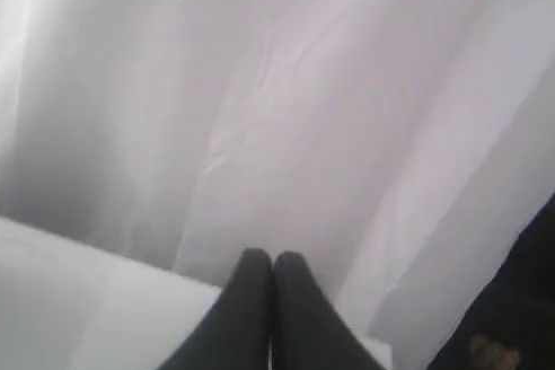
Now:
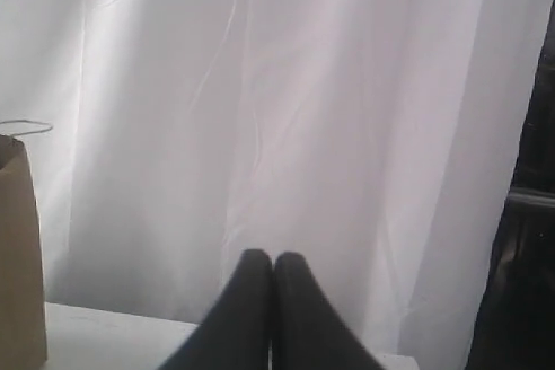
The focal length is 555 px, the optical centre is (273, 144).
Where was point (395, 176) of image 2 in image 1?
[425, 143]
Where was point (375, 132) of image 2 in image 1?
[416, 86]
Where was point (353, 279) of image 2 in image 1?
[343, 240]
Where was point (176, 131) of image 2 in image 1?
[159, 28]
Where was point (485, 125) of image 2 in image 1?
out of view
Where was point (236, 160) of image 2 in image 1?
[231, 81]
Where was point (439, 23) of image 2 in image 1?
out of view
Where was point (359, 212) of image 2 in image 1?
[369, 173]
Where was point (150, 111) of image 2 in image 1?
out of view
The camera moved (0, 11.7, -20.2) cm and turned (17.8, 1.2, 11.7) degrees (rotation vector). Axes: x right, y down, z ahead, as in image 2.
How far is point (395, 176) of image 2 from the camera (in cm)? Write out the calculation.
In image 1: (425, 143)
Lens distortion: small
Without the rotation = (425, 143) rotated by (-17.8, -1.2, -11.7) degrees = (433, 288)
Shift in y = 288 - 176 = 112 px
Pixels from centre = 288 - 144 = 144 px
Depth = (focal length * move down - pixels from centre * move ahead) / shift = (555 * 11.7 - 144 * (-20.2)) / 112 = (6493.5 - (-2908.8)) / 112 = 9402.3 / 112 = 83.9 cm
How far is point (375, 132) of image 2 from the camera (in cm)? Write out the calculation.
In image 1: (416, 86)
Lens distortion: small
Without the rotation = (416, 86) rotated by (-17.8, -1.2, -11.7) degrees = (408, 232)
Shift in y = 232 - 132 = 100 px
Pixels from centre = 232 - 144 = 88 px
Depth = (focal length * move down - pixels from centre * move ahead) / shift = (555 * 11.7 - 88 * (-20.2)) / 100 = (6493.5 - (-1777.6)) / 100 = 8271.1 / 100 = 82.7 cm
